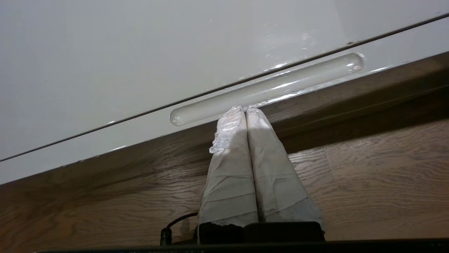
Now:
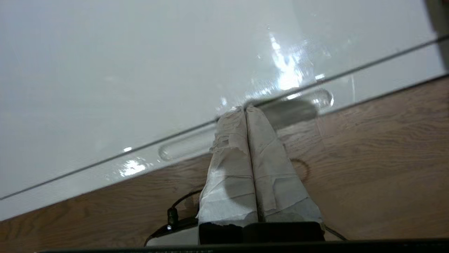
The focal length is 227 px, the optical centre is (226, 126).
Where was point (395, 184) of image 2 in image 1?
[411, 226]
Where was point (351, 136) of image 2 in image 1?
[361, 169]
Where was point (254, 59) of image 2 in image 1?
[286, 13]
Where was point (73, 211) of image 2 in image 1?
[61, 226]
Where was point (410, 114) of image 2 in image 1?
[424, 151]
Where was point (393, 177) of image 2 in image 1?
[408, 218]
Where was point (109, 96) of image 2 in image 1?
[129, 48]
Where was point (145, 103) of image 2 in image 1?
[165, 56]
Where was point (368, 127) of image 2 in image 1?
[380, 160]
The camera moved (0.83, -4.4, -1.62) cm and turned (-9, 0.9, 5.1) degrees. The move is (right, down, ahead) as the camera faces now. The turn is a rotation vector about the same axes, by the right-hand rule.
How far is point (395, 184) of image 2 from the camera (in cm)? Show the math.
Same point in image 1: (411, 226)
Lens distortion: small
Without the rotation = (411, 226) rotated by (9, -0.9, -5.1) degrees = (403, 170)
Shift in y = 170 − 184 = -14 px
Pixels from centre = 170 − 126 = 44 px
Depth = (focal length × move down − pixels from centre × move ahead) ÷ shift = (227 × (-4.4) − 44 × (-1.62)) ÷ (-14) = (-998.8 − (-71.28)) ÷ (-14) = -927.52 ÷ (-14) = 66.3 cm
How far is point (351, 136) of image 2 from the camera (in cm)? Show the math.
Same point in image 1: (361, 169)
Lens distortion: small
Without the rotation = (361, 169) rotated by (9, -0.9, -5.1) degrees = (356, 121)
Shift in y = 121 − 136 = -15 px
Pixels from centre = 121 − 126 = -5 px
Depth = (focal length × move down − pixels from centre × move ahead) ÷ shift = (227 × (-4.4) − (-5) × (-1.62)) ÷ (-15) = (-998.8 − 8.1) ÷ (-15) = -1006.9 ÷ (-15) = 67.1 cm
